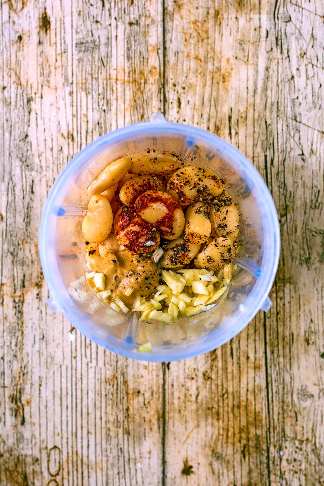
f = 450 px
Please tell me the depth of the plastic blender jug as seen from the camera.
8.4 in
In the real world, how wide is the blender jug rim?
4.0 in
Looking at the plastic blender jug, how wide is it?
4.2 in
